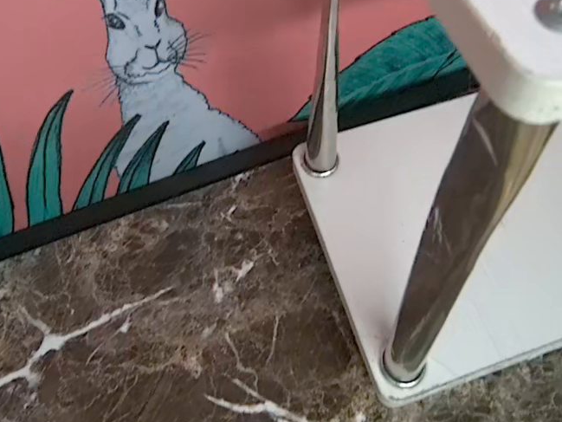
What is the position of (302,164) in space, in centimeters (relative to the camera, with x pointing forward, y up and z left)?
(47.0, 3.8, -1.7)

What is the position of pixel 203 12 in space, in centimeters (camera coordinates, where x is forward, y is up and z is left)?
(44.7, 14.8, 6.1)

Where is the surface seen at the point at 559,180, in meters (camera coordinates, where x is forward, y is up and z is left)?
(0.452, 0.024, -0.216)

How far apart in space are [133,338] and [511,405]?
0.289 m

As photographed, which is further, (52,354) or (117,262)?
(117,262)

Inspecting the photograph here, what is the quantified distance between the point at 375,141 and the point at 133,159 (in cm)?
22.4

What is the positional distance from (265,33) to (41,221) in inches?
10.58

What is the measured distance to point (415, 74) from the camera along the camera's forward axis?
60.5cm

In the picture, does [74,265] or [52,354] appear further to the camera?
[74,265]

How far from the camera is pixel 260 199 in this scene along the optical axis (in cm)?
53.2

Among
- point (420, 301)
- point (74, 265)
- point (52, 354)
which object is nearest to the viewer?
point (420, 301)

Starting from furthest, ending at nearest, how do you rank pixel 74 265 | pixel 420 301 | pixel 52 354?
1. pixel 74 265
2. pixel 52 354
3. pixel 420 301

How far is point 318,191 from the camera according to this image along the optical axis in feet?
1.499

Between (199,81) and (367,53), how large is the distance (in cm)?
16.9

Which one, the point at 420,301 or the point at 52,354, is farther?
the point at 52,354

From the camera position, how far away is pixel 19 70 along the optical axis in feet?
1.387

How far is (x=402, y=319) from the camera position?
325mm

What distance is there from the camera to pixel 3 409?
45.4cm

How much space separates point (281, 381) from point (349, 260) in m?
0.103

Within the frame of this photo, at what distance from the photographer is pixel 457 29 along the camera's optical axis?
158 millimetres

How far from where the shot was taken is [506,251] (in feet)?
1.401

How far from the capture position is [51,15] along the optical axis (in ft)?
1.313

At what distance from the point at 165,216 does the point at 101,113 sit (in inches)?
4.01
